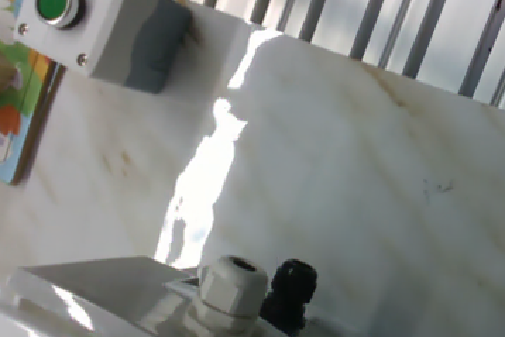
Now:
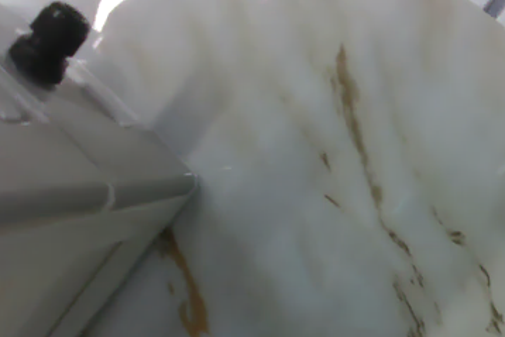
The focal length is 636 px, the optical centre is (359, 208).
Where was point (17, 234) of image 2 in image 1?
out of view
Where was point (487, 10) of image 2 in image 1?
out of view
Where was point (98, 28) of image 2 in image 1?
hidden
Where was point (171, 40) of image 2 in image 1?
[365, 257]
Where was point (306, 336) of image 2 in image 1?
out of view
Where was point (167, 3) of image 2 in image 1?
[355, 227]
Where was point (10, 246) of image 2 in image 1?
out of view
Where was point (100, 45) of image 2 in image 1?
hidden
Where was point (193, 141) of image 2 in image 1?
out of view
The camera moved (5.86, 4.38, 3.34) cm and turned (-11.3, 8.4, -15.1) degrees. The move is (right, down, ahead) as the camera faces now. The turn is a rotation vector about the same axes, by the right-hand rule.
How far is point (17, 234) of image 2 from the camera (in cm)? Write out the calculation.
Match in image 1: out of view, so can't triangulate
Depth by eye ≈ 24.4 cm
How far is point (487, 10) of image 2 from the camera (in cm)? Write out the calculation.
Match in image 1: out of view, so can't triangulate
Depth by eye ≈ 35.7 cm
